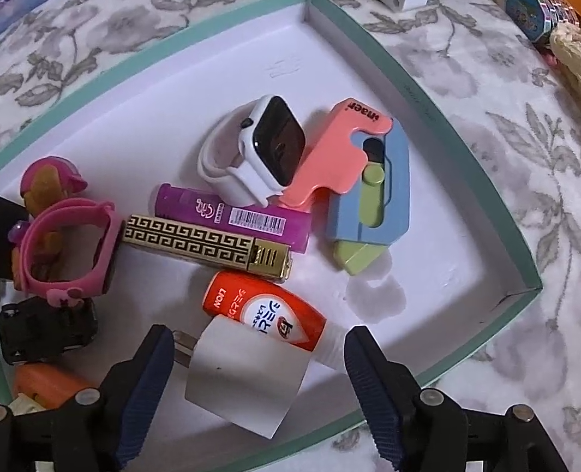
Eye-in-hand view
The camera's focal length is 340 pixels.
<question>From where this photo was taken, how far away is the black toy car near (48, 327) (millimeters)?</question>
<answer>Roughly 132 millimeters from the viewpoint.</answer>
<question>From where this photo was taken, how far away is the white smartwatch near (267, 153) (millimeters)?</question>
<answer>Roughly 131 millimeters from the viewpoint.</answer>
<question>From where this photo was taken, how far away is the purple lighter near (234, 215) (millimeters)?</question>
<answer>Roughly 155 millimeters from the viewpoint.</answer>
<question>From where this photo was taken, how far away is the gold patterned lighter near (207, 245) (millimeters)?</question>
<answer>Roughly 143 millimeters from the viewpoint.</answer>
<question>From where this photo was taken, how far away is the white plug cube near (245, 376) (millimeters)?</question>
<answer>Roughly 111 millimeters from the viewpoint.</answer>
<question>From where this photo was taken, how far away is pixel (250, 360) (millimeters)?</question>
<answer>Roughly 113 millimeters from the viewpoint.</answer>
